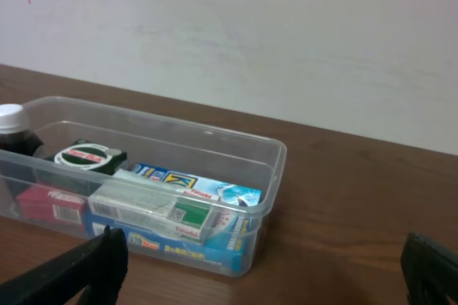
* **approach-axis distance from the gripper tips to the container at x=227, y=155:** 9.5 inches
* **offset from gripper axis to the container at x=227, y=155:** 1.8 inches to the left and 3.1 inches down
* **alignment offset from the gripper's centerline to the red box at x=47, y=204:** 8.8 inches to the left and 3.8 inches down
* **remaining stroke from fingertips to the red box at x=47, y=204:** 6.4 inches
